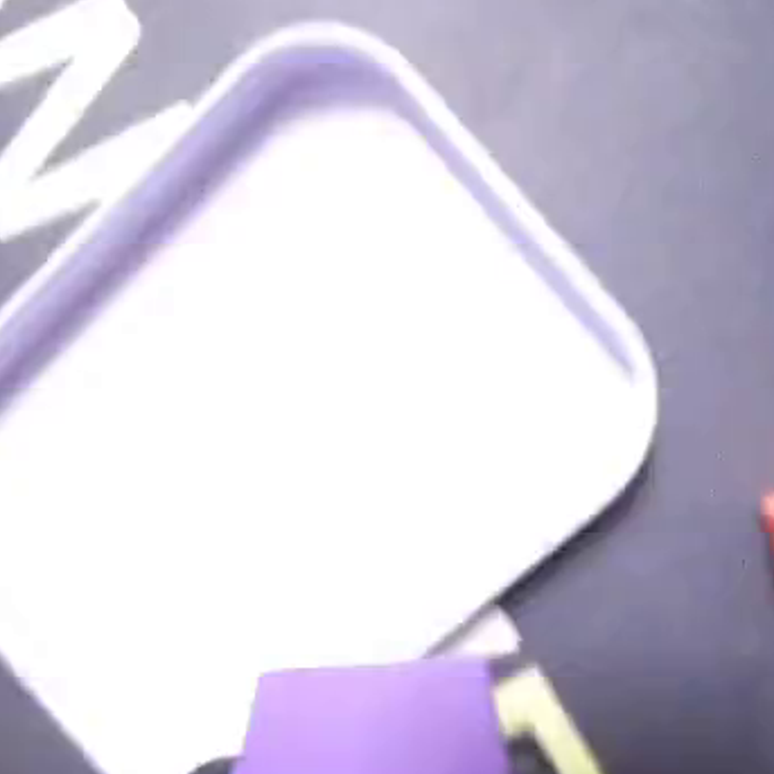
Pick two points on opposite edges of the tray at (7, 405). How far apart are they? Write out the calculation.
Actual size ≈ 8.9 cm
Edge pixels: (85, 221), (443, 637)
Apparent size = √((443 - 85)² + (637 - 221)²) = 549 px
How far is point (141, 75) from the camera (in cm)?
13.2
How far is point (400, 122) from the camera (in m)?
0.128
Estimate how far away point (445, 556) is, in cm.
13.3
